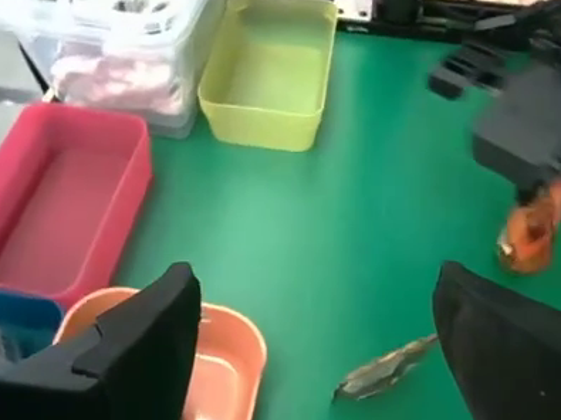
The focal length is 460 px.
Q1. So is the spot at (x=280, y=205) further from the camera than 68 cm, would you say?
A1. No.

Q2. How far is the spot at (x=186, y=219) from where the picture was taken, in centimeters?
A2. Approximately 45.9 cm.

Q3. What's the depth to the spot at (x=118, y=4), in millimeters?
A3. Approximately 427 mm.

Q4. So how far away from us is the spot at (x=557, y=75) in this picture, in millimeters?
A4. Approximately 251 mm.

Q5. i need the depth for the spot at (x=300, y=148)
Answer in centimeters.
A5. Approximately 49.5 cm.

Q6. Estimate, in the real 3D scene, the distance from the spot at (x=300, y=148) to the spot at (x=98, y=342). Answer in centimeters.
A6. Approximately 43.9 cm.

